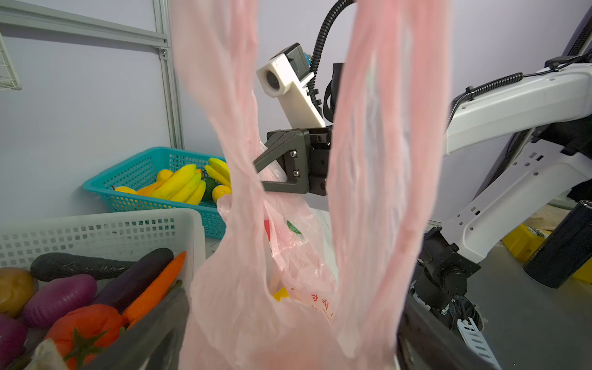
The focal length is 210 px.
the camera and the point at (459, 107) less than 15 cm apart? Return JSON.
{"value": false}
